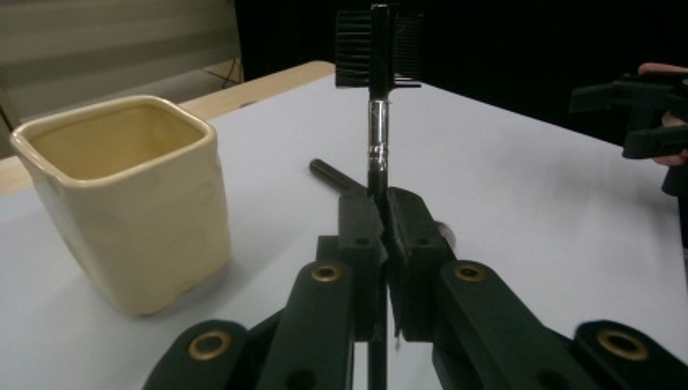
Next, the distance between pixel (528, 223) and pixel (588, 257).
[1] 2.2 inches
[2] 1.0 inches
[3] 4.8 inches
Answer:
[1]
Next, the distance between pixel (399, 249) and pixel (352, 210).
Answer:
0.7 inches
Next, the distance between pixel (620, 91) and pixel (500, 93).
[1] 38.1 inches
[2] 24.5 inches
Answer:
[2]
